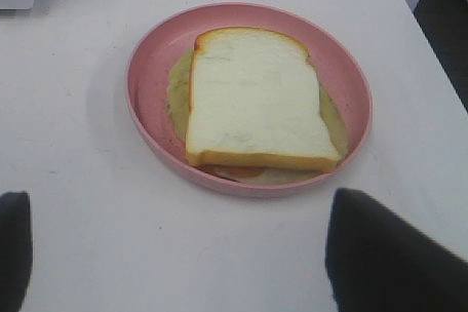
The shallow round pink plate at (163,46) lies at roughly 48.5 centimetres from the camera.
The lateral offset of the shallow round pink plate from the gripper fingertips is 0.8 centimetres to the left.
